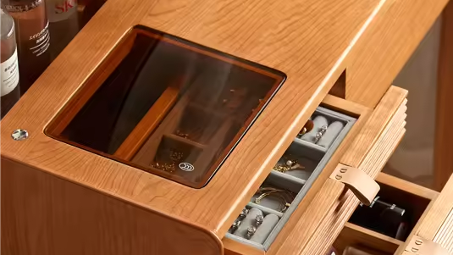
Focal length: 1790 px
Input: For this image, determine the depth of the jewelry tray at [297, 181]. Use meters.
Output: 2.201 meters.
